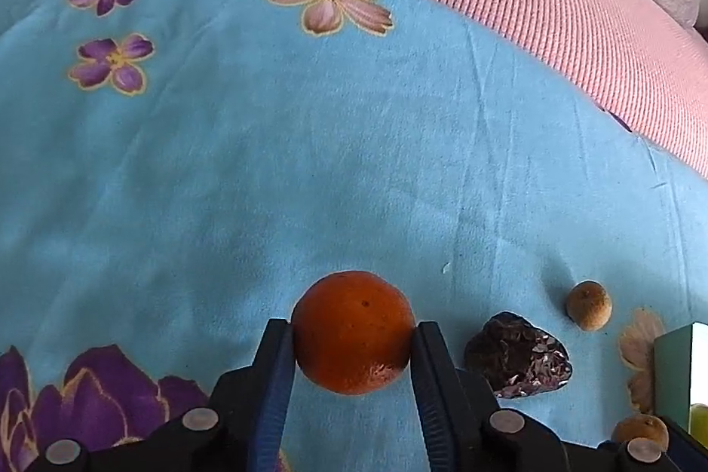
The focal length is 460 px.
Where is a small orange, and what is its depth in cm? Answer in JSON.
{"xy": [354, 324], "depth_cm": 11.6}
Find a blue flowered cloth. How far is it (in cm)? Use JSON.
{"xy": [44, 194], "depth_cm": 15.1}
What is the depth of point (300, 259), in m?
0.181
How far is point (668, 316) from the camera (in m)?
0.248
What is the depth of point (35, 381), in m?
0.121
